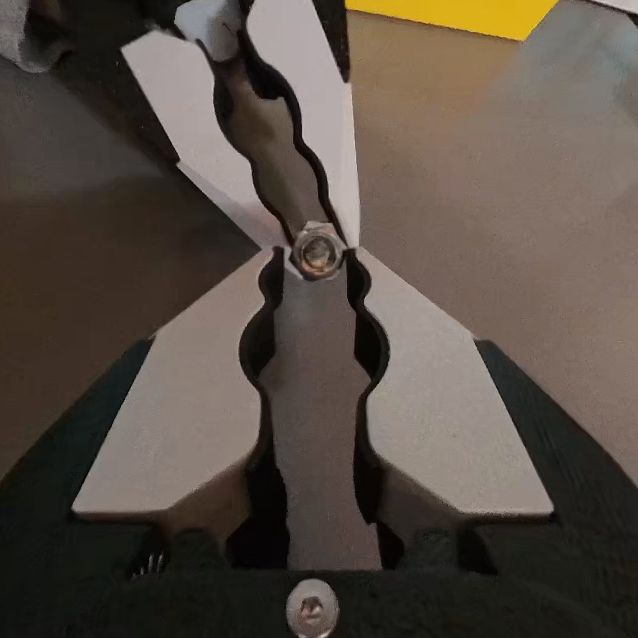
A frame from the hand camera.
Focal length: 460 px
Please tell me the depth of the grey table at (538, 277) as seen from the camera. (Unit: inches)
I'd say 9.6 in.
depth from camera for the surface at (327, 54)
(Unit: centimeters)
Around 15.5 cm.
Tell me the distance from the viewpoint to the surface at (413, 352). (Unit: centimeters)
The depth is 9.3 cm.
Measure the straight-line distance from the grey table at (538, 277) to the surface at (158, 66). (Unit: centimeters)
It comes to 20.6 cm.
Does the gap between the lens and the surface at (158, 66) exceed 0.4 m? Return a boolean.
False
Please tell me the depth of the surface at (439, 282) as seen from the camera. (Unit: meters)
About 0.222 m.
